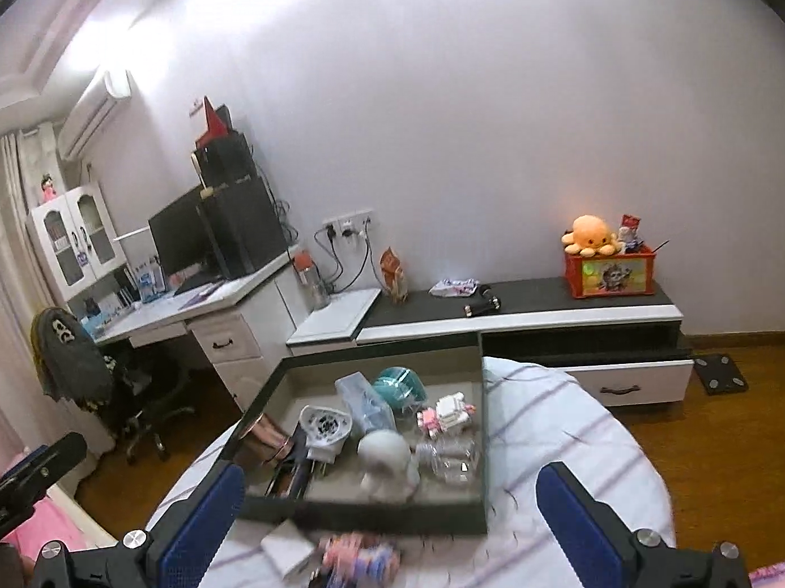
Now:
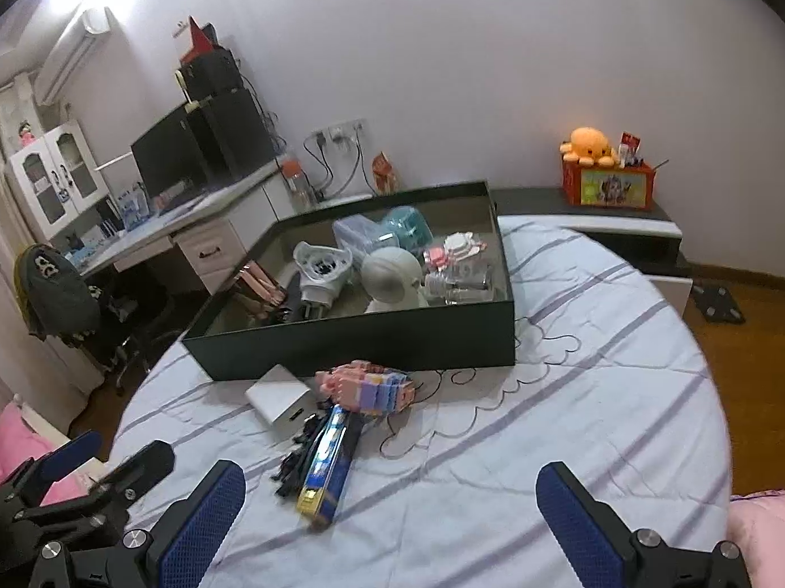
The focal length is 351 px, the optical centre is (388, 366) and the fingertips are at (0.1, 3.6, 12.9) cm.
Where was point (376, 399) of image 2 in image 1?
[367, 574]
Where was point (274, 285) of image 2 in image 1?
[282, 435]
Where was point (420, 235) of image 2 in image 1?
[415, 395]
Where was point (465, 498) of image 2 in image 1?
out of view
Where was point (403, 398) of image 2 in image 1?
[389, 570]
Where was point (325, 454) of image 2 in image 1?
out of view
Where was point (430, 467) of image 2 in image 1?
out of view
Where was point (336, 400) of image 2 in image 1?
[335, 571]
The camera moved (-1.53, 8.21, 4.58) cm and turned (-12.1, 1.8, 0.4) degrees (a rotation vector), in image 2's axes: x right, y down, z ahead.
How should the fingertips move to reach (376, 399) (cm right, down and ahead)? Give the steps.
Match in image 1: (367, 574)
Lens distortion: too large to triangulate
Depth ≈ 20.6 cm
Right of the camera = (x - centre x) × depth / focal length = (376 - 388) × 20.6 / 351 = -0.7 cm
Down from the camera = (y - centre y) × depth / focal length = (399 - 366) × 20.6 / 351 = 1.9 cm
From the fingertips = (right, down, depth) - fingertips = (-0.7, 1.9, 20.6) - (0.1, 3.6, 12.9) = (-0.8, -1.7, 7.7) cm
If I closed now, would that point be between the fingertips? no
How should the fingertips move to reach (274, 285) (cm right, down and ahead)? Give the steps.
Match in image 1: (282, 435)
Lens distortion: too large to triangulate
Depth ≈ 33.8 cm
Right of the camera ≈ -11.6 cm
Down from the camera ≈ -8.3 cm
From the fingertips = (right, down, depth) - fingertips = (-11.6, -8.3, 33.8) - (0.1, 3.6, 12.9) = (-11.7, -11.9, 20.9) cm
If I closed now, would that point be between the fingertips? no
